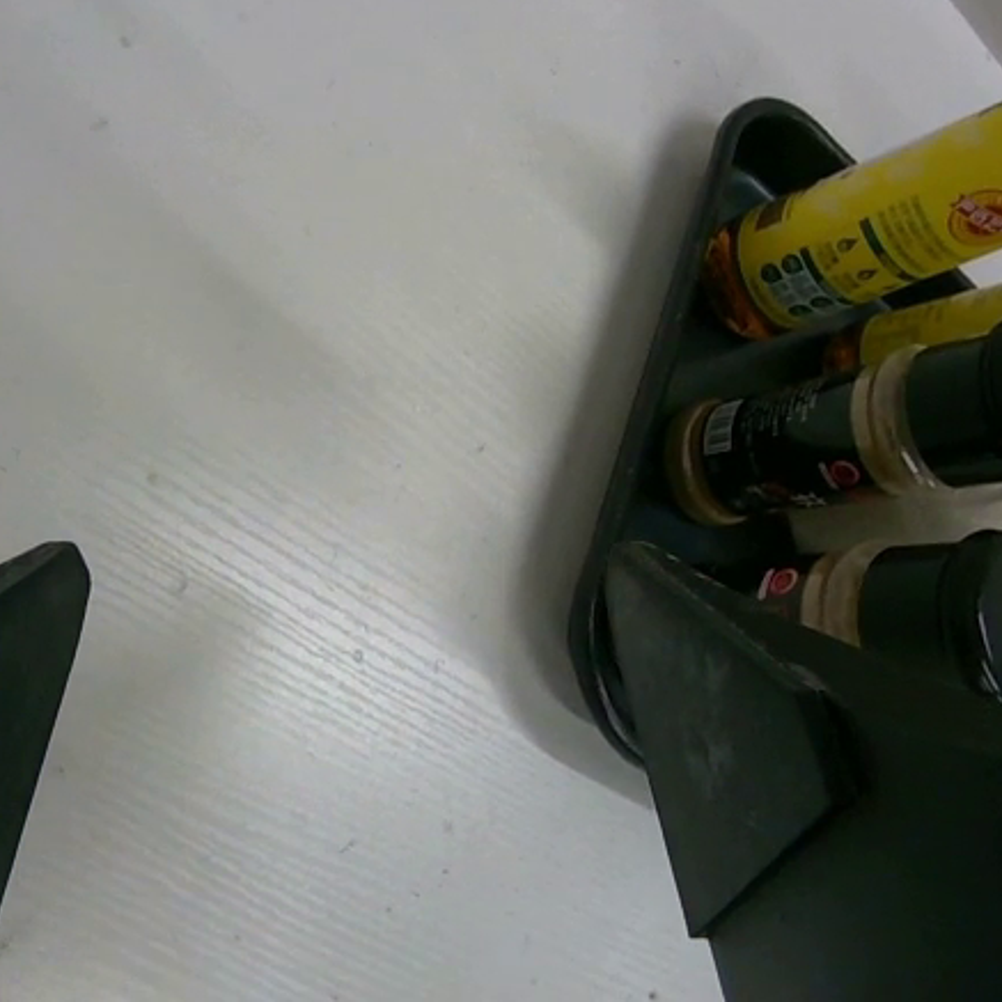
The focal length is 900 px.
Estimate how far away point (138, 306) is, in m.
0.212
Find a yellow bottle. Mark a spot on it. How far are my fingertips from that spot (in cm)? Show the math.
Where the fingertips would meet: pixel (342, 564), depth ~ 14.9 cm
Yellow bottle: pixel (893, 212), depth ~ 25.5 cm
Ahead = object depth - fingertip depth = 25.5 - 14.9 = 10.6 cm
Right of the fingertips ~ 15.5 cm
Down from the fingertips ~ -8.9 cm
Distance = sqrt(ahead**2 + right**2 + down**2) = sqrt(10.6**2 + 15.5**2 + (-8.9)**2) = 20.8 cm
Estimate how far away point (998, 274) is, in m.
0.421
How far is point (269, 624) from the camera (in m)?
0.215
